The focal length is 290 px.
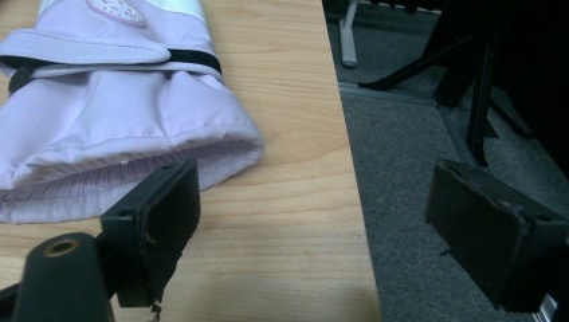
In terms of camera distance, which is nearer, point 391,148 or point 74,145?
point 74,145

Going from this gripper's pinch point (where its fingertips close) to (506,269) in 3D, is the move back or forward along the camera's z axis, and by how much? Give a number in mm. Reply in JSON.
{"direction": "back", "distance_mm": 49}

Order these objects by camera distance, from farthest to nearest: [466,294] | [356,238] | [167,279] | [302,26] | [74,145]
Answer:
1. [466,294]
2. [302,26]
3. [356,238]
4. [74,145]
5. [167,279]

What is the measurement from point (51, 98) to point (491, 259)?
0.162 meters

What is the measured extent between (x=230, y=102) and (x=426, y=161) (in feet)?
3.427

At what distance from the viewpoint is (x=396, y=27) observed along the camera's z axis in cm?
174.3

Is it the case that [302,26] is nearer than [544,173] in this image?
Yes

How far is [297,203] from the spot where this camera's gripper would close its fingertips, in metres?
0.029

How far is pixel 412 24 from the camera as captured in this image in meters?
1.808

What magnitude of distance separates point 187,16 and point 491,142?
129.1cm

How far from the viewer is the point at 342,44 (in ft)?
4.741

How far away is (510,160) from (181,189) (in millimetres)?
1327

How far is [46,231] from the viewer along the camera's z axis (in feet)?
0.385

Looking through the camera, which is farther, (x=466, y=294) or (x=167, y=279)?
(x=466, y=294)

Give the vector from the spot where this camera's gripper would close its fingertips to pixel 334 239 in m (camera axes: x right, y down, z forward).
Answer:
(0.014, 0.026, 0.016)

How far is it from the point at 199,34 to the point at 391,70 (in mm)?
1391

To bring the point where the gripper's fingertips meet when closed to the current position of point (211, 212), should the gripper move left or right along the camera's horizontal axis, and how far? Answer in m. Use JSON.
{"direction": "left", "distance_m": 0.041}

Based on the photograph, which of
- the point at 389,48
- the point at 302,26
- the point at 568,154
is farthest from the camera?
the point at 389,48

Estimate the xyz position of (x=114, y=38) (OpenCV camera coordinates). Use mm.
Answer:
(-85, -62, 145)

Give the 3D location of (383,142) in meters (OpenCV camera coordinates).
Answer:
(0.365, -0.069, 1.064)

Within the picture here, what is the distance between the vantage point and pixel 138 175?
0.361ft

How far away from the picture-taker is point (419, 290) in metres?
0.726

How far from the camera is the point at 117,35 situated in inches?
5.89

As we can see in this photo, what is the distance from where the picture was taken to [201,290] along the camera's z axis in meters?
0.109

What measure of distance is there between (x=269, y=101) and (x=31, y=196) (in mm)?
128

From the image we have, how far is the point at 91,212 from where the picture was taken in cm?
11.9

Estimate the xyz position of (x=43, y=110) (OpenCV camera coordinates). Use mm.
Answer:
(-96, -21, 116)
